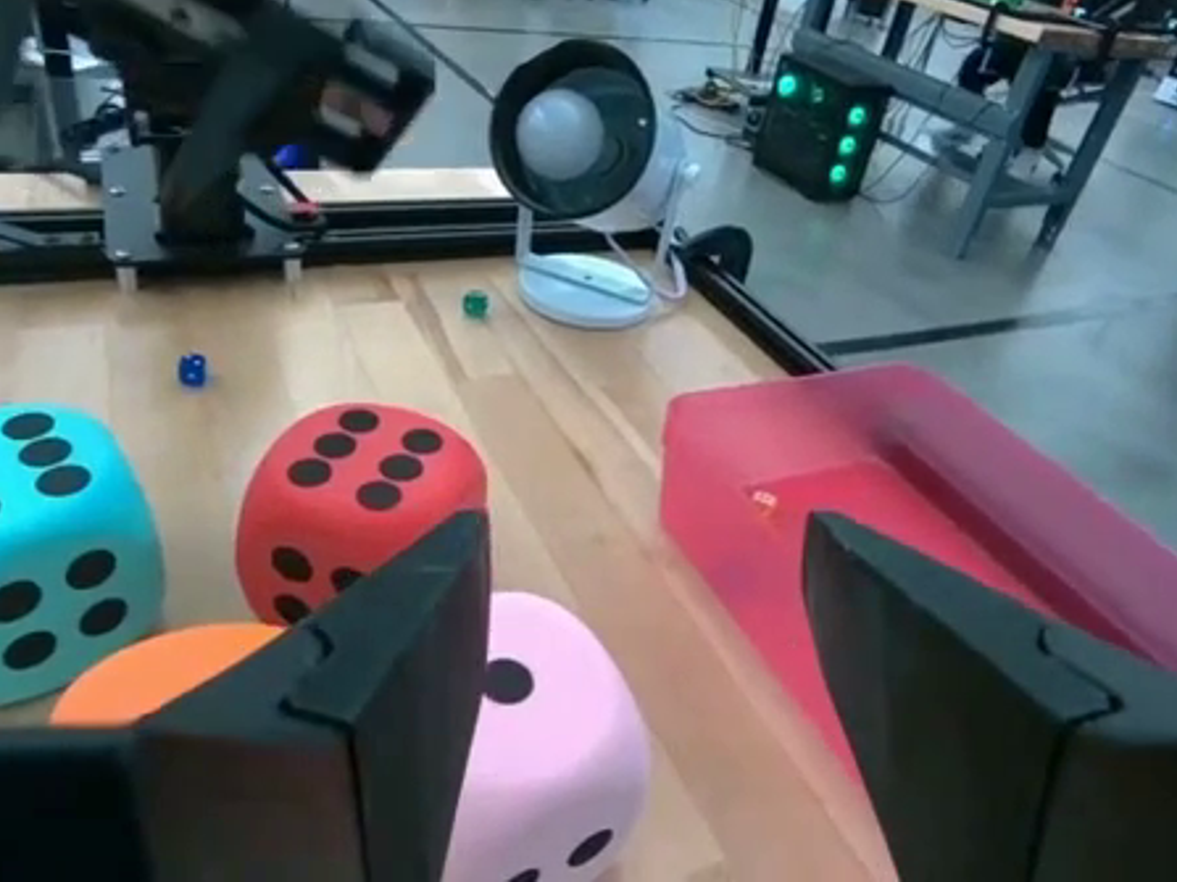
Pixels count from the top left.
Suppose wrapping paper unrolled sideways across the frame reached the red die seen at (367, 472) first and the pink die seen at (562, 749) second. Which edge, left or right, did it start at?
left
Where would you grab the red die seen at (367, 472), its right or left side, to pull it in toward the middle of the image?
right
